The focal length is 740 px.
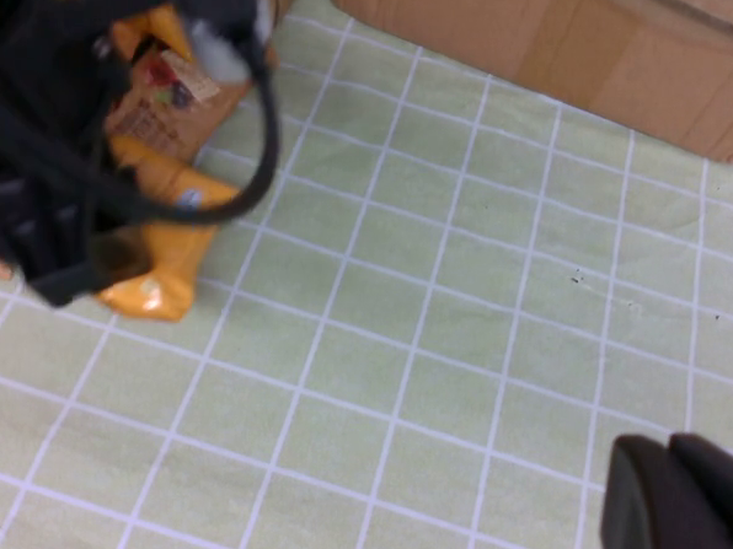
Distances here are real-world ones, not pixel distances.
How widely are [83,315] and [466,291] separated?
0.657ft

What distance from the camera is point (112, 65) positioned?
0.261m

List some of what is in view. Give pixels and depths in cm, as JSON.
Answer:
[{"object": "packet", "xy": [167, 245], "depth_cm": 33.9}]

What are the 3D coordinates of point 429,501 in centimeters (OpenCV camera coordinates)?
(3.0, 10.8, 35.1)

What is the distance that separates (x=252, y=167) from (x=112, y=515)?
20.3cm

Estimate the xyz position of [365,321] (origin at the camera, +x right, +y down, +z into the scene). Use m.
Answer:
(0.000, 0.025, 0.394)

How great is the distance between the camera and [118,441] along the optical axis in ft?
1.122

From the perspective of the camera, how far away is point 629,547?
10.4cm

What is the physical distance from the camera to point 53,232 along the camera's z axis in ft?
0.808

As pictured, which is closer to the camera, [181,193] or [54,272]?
[54,272]

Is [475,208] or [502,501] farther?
[475,208]

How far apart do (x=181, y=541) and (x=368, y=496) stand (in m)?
0.085

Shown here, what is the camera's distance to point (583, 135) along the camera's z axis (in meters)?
0.488

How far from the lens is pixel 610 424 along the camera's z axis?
386 mm

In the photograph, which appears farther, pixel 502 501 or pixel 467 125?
pixel 467 125

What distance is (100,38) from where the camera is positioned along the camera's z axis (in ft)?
0.829

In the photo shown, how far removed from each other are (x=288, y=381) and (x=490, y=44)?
0.848 feet

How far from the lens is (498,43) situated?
1.571ft
